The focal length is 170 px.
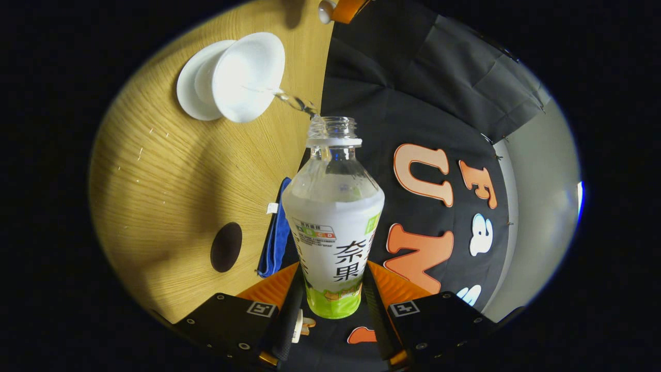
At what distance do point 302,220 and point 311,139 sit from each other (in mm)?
46

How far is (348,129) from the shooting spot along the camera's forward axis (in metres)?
0.079

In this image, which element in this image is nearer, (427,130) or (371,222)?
(371,222)

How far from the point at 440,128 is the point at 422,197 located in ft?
1.125

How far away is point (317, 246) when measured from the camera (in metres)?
0.083

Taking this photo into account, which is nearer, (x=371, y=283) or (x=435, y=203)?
(x=371, y=283)

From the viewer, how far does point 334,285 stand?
0.323 ft

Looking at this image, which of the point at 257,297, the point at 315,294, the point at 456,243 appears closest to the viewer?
the point at 257,297

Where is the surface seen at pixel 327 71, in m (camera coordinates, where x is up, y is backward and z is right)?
(0.617, -0.578, -0.019)

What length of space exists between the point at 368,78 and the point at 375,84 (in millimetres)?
49

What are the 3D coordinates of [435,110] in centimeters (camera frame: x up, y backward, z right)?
(38.9, -53.3, 44.7)

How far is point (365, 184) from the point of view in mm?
81

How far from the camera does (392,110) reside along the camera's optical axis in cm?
56.8

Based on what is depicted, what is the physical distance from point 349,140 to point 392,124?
60.7 centimetres

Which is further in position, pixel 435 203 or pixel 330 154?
pixel 435 203

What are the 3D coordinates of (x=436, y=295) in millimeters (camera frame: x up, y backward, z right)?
(-70, -64, 61)

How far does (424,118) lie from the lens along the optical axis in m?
0.545

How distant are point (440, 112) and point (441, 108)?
49mm

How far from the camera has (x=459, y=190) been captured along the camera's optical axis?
524mm

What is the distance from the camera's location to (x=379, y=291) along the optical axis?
0.280ft

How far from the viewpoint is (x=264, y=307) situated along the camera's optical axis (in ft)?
0.200

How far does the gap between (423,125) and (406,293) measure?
26.66 inches

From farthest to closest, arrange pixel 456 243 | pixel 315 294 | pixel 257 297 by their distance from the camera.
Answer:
pixel 456 243, pixel 315 294, pixel 257 297
